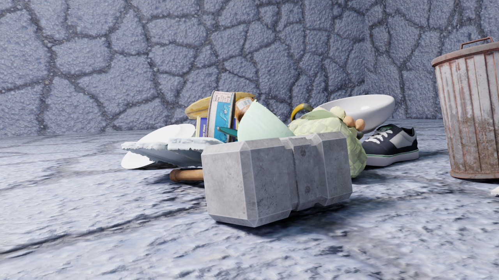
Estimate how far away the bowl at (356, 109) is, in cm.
80.9
